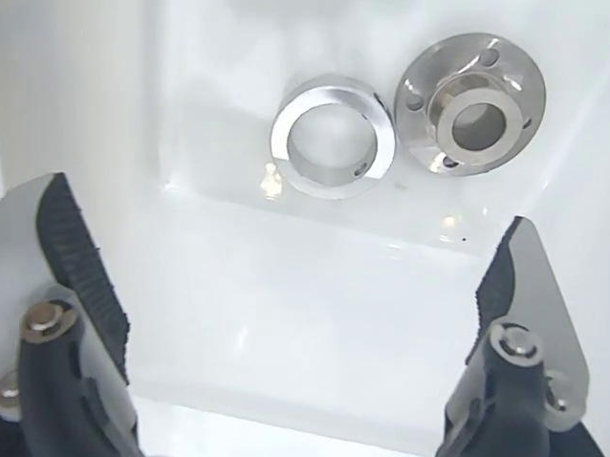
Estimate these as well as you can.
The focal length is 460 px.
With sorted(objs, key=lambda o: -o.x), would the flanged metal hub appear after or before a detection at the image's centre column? before
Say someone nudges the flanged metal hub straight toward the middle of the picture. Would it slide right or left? left
